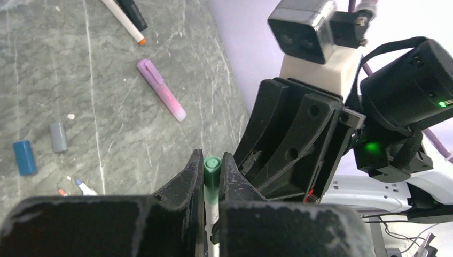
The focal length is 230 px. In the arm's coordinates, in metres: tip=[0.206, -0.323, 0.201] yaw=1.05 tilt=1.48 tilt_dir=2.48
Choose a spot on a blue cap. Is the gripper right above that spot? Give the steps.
Blue cap: pixel (25, 161)
Where the gripper would land: (64, 192)
Offset right in the picture ≈ -0.044 m
Offset up in the picture ≈ 0.017 m
Picture right, in the arm's axes = (cos(yaw), sin(yaw)) = (cos(1.05), sin(1.05)) = (0.498, 0.867)
Picture up, in the arm's axes = (-sin(yaw), cos(yaw)) = (-0.867, 0.498)
Move = offset right · picture right + offset up · picture up = -0.044 · (0.498, 0.867) + 0.017 · (-0.867, 0.498) = (-0.037, -0.030) m
Goal = tip + move = (0.206, -0.323) + (-0.037, -0.030) = (0.169, -0.353) m
Length of the move = √((-0.037)² + (-0.030)²) = 0.048 m
Lined up (within 0.02 m)? 0.048 ≥ 0.02, so no
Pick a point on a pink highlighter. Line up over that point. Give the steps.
Pink highlighter: pixel (145, 66)
Where the gripper would land: (64, 192)
Offset right in the picture ≈ 0.041 m
Offset up in the picture ≈ 0.199 m
Picture right, in the arm's axes = (cos(yaw), sin(yaw)) = (cos(1.05), sin(1.05)) = (0.498, 0.867)
Picture up, in the arm's axes = (-sin(yaw), cos(yaw)) = (-0.867, 0.498)
Move = offset right · picture right + offset up · picture up = 0.041 · (0.498, 0.867) + 0.199 · (-0.867, 0.498) = (-0.152, 0.135) m
Goal = tip + move = (0.206, -0.323) + (-0.152, 0.135) = (0.054, -0.188) m
Length of the move = √((-0.152)² + 0.135²) = 0.203 m
Lined up already (within 0.02 m)? 0.203 ≥ 0.02, so no
